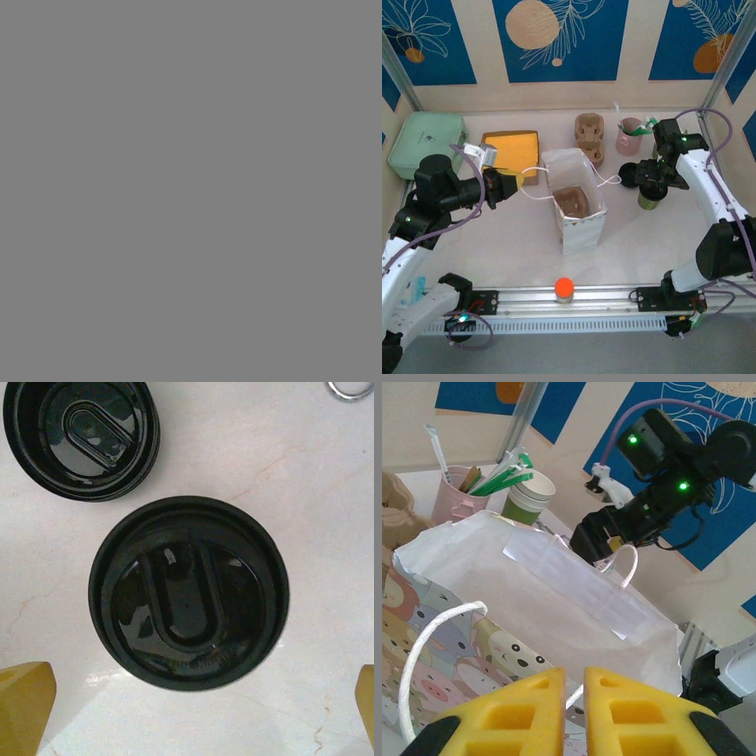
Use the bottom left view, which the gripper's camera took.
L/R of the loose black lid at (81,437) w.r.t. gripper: left
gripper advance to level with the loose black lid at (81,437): 14.4 cm
